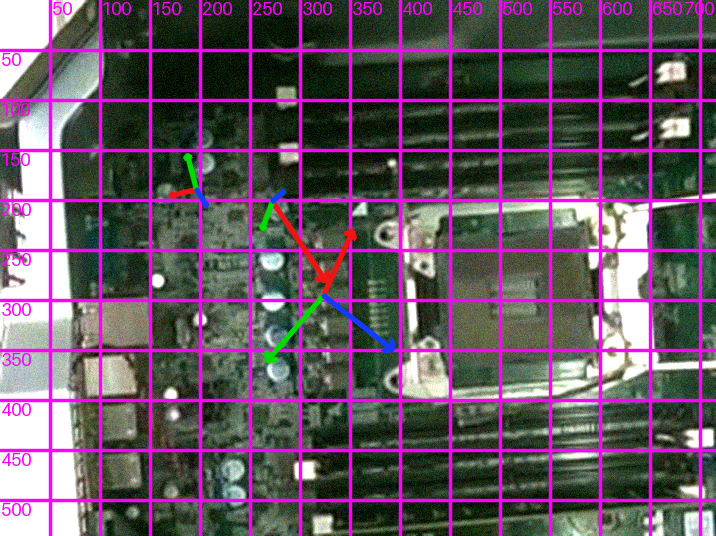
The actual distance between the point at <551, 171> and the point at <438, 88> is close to 2.1 inches.
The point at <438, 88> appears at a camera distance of 14.3 inches.
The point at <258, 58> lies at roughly 13.1 inches from the camera.
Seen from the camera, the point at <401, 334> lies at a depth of 13.8 inches.
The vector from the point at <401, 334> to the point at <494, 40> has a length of 4.4 inches.
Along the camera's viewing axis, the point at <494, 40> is 13.9 inches out.
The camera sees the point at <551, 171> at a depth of 14.4 inches.
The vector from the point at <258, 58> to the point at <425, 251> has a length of 3.7 inches.
